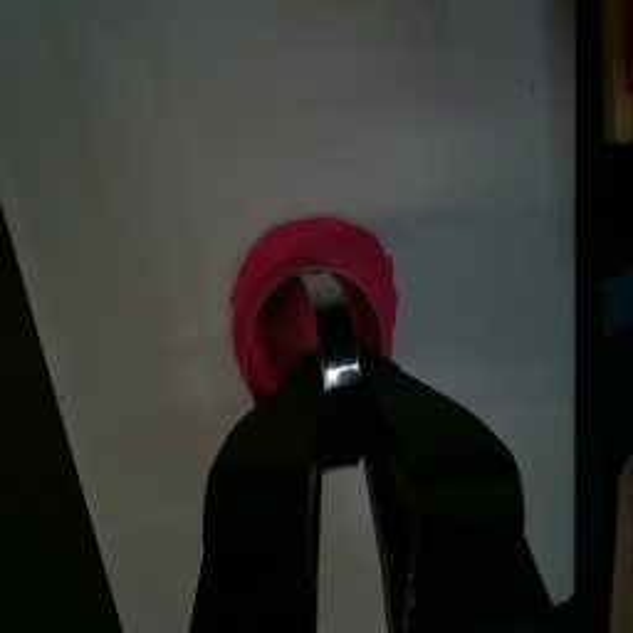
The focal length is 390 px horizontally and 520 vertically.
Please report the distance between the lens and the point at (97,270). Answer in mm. 186
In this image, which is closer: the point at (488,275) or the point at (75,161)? point at (75,161)
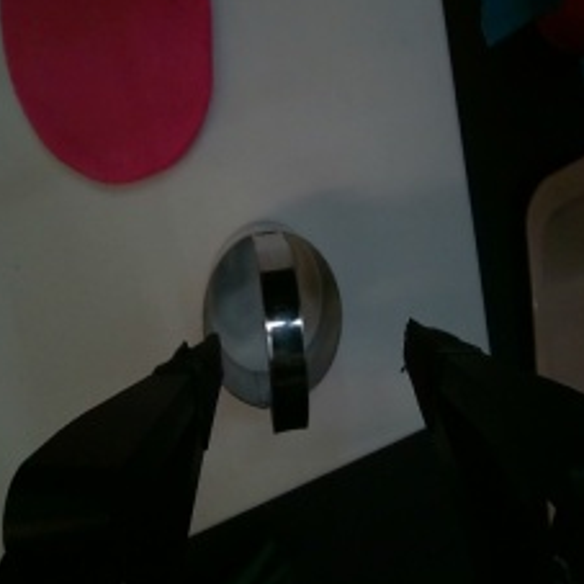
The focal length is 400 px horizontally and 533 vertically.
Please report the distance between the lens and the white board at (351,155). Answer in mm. 198
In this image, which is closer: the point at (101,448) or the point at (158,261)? point at (101,448)
